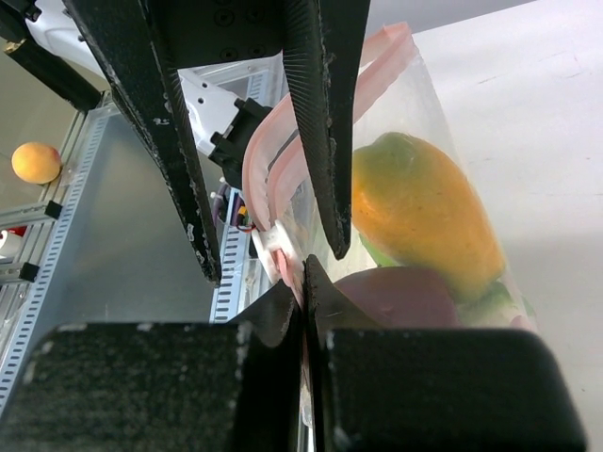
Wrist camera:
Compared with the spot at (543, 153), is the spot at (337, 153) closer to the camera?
Yes

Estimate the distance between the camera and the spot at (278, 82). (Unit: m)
0.609 m

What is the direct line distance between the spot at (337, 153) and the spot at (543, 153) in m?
0.401 m

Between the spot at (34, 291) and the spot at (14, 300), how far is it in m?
0.046 m

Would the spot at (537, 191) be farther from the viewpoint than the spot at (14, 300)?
No

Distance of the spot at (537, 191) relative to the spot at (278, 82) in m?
0.417 m

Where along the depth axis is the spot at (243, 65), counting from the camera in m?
0.663 m

